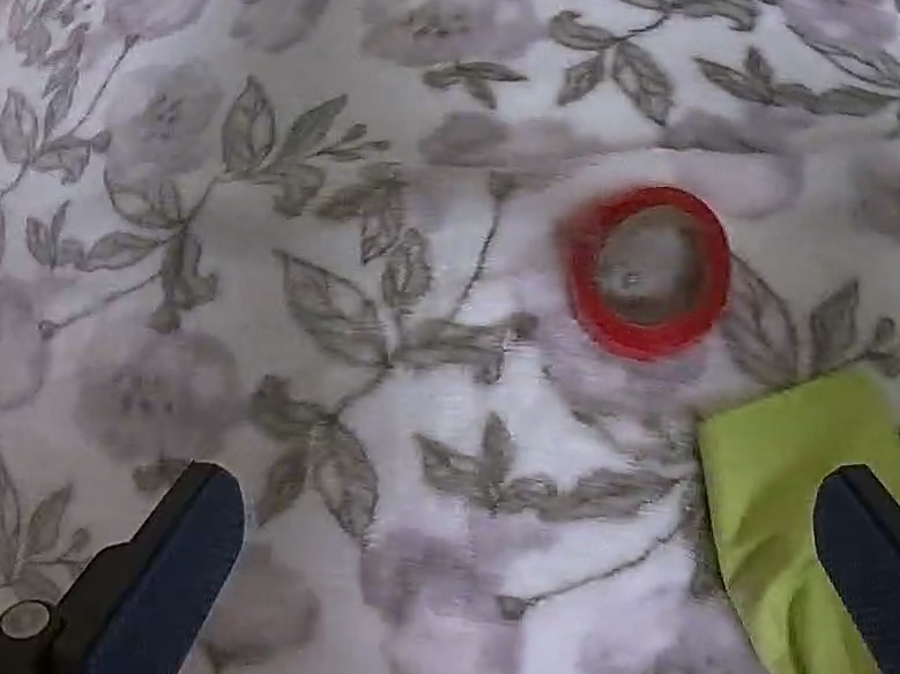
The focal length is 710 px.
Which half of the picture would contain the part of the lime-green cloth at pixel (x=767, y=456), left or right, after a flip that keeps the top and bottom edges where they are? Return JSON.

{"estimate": "left"}

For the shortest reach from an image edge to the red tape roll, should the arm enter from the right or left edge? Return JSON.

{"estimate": "right"}

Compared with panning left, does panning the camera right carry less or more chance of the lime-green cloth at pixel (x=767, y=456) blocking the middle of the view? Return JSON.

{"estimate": "more"}

